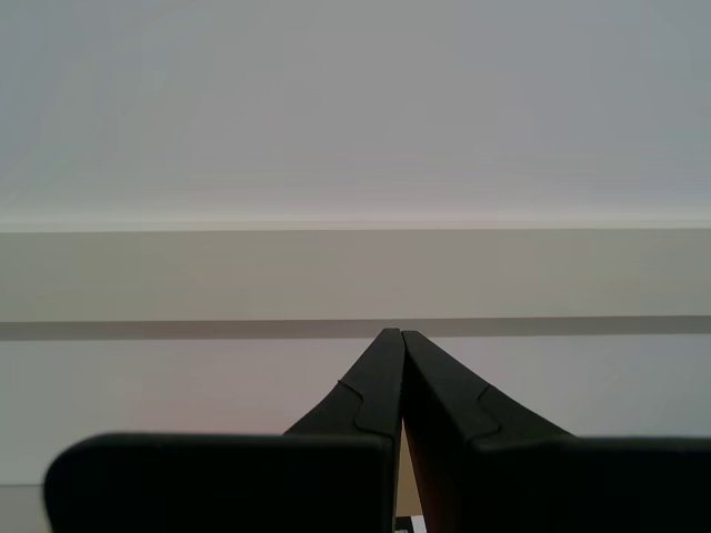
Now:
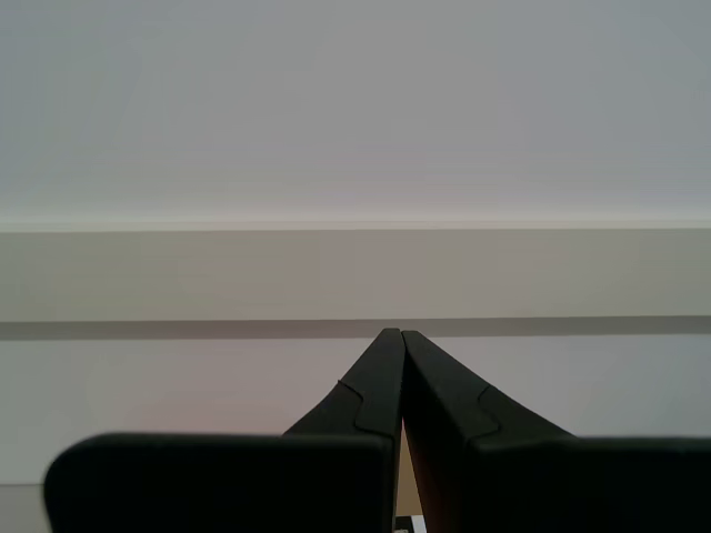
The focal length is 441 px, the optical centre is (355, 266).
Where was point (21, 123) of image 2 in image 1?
out of view
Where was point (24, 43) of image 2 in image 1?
out of view
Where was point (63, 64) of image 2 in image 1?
out of view
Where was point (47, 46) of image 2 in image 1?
out of view
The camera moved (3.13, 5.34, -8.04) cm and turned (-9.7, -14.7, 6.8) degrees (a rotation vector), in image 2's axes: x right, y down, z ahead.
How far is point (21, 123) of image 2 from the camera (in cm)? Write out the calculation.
Same point in image 1: out of view, so can't triangulate
Depth ≈ 20.8 cm
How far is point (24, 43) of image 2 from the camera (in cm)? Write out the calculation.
Same point in image 1: out of view, so can't triangulate
Depth ≈ 20.7 cm
